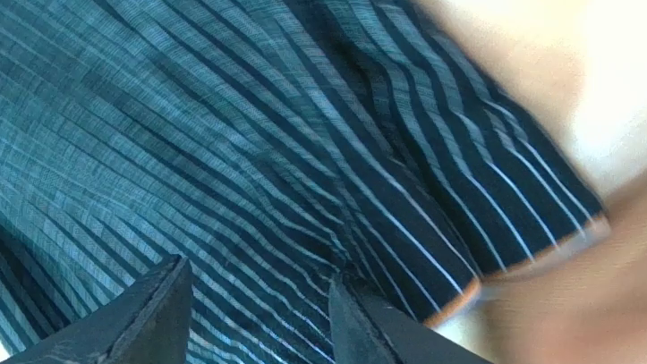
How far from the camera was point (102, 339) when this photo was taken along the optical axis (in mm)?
88

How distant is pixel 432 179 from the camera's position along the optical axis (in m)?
0.137

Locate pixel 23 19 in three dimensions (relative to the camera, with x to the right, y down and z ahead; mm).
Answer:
(-87, -47, 161)

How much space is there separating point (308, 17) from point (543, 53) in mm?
52

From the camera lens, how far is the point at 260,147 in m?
0.148

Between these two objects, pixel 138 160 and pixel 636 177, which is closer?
pixel 636 177

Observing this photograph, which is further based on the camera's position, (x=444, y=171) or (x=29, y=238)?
(x=29, y=238)

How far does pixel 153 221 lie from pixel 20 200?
50mm

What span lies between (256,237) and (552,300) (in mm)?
74

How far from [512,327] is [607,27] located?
0.216ft

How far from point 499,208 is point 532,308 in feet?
0.075

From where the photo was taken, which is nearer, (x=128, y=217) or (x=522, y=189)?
(x=522, y=189)

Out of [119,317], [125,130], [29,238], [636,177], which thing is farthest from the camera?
[29,238]

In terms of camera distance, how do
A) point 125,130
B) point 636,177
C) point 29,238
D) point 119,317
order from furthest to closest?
point 29,238 → point 125,130 → point 636,177 → point 119,317

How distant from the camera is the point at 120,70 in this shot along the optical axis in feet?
0.511

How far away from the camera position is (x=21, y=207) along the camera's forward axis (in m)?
0.177

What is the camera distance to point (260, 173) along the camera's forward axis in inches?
5.91

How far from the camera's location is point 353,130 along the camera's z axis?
0.453 feet

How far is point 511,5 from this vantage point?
0.125 meters

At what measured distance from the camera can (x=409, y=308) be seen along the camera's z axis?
140 millimetres

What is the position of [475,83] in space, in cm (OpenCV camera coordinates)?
(3.3, -2.1, 13.0)

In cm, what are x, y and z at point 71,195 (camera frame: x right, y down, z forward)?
(-7.7, 0.4, 16.8)

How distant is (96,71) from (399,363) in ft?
0.395
